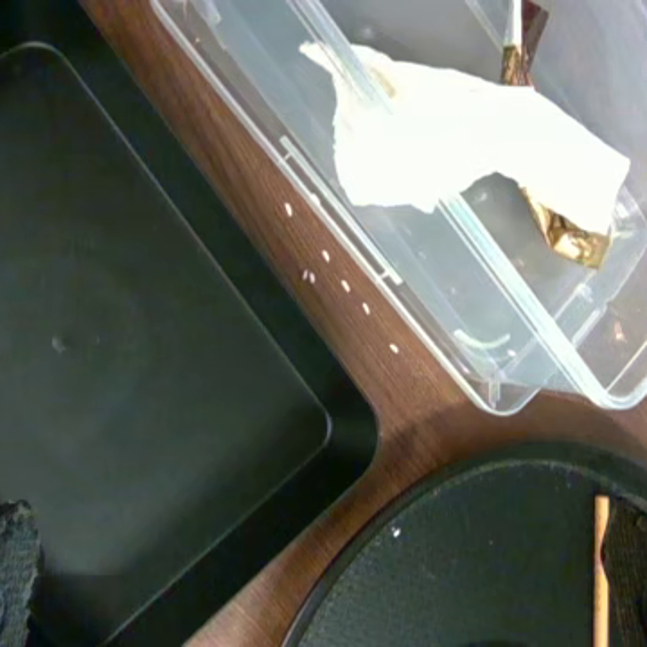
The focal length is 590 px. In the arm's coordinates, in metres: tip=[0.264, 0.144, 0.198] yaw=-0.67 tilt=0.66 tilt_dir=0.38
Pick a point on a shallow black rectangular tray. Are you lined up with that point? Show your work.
Shallow black rectangular tray: at (35, 340)
Spot straight below the gripper: (171, 431)
Offset right in the image ≈ -0.064 m
Offset up in the image ≈ 0.042 m
Image right, in the arm's axes = (cos(yaw), sin(yaw)) = (cos(-0.67), sin(-0.67)) = (0.784, -0.621)
Image up, in the arm's axes = (-sin(yaw), cos(yaw)) = (0.621, 0.784)
Move = offset right · image right + offset up · image up = -0.064 · (0.784, -0.621) + 0.042 · (0.621, 0.784) = (-0.024, 0.073) m
Target = tip + move = (0.264, 0.144) + (-0.024, 0.073) = (0.240, 0.217) m
Distance to move = √((-0.024)² + 0.073²) = 0.077 m
Lined up (within 0.02 m)? 0.077 ≥ 0.02, so no
